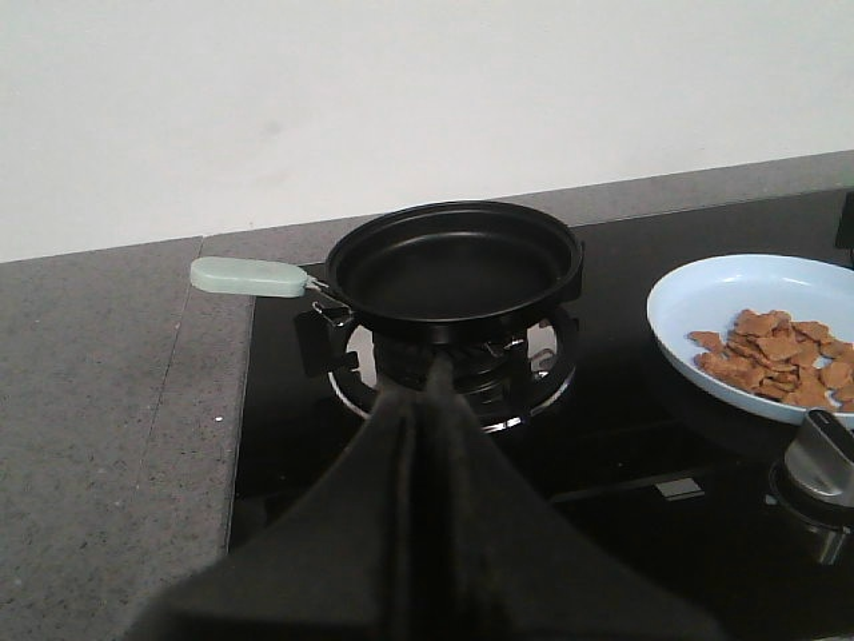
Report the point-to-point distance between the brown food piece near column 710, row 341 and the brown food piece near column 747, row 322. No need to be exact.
3cm.
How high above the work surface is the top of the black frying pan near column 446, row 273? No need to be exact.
12cm.
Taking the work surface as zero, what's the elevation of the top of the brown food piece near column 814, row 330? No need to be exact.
2cm.
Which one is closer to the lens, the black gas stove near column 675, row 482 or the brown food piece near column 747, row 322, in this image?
The black gas stove.
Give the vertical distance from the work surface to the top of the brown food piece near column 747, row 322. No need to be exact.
2cm.
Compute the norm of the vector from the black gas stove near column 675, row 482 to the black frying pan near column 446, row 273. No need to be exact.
20cm.
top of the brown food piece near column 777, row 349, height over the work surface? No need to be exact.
2cm.
